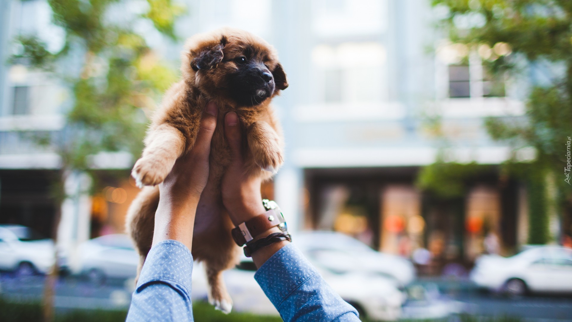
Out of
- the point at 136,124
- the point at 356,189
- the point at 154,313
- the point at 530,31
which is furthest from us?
the point at 356,189

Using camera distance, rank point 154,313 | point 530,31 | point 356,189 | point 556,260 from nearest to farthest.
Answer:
point 154,313 < point 530,31 < point 556,260 < point 356,189

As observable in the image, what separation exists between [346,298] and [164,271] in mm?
5980

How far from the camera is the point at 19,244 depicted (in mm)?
12062

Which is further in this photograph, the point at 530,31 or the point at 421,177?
the point at 421,177

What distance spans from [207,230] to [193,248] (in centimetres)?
10

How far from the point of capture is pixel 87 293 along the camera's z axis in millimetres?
10125

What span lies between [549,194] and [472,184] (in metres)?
6.83

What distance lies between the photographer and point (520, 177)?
4801 mm

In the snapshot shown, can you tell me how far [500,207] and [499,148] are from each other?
3.71 meters

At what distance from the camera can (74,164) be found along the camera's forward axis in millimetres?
5180

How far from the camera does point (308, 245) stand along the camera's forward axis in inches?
355

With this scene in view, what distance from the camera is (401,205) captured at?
1503cm

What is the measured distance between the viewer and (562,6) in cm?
352

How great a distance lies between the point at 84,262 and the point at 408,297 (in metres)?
9.68

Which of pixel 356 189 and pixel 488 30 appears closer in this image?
pixel 488 30

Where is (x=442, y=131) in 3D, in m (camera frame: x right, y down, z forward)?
(2.70, -0.50, 6.12)

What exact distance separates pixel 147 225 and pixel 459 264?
1522cm

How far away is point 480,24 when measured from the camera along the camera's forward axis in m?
4.31

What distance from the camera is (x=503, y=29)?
13.0ft

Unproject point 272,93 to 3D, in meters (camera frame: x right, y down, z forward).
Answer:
(-0.07, -0.34, 1.78)

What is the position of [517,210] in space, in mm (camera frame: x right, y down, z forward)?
(9069, 1947, 13930)

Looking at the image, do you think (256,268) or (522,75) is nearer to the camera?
(256,268)
